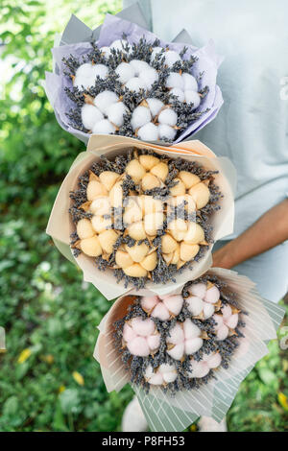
[INFO] the bouquet of white cotton flowers at (132, 85) camera depth: 92.2 cm.
[INFO] more remote of the bouquet of cream cotton flowers at (141, 212) and the spot at (282, 44): The spot at (282, 44).
[INFO] range to the pink cotton flower at (162, 306): 99.3 cm.
[INFO] depth of the beige paper wrapping at (215, 389): 108.2 cm.
[INFO] the bouquet of pink cotton flowers at (186, 346) depth: 99.8 cm.
[INFO] distance between the lilac paper wrapping at (133, 35) and the bouquet of cream cotton flowers at (141, 212): 38.7 cm.
[INFO] camera-to-spot at (192, 254) distance: 92.0 cm.
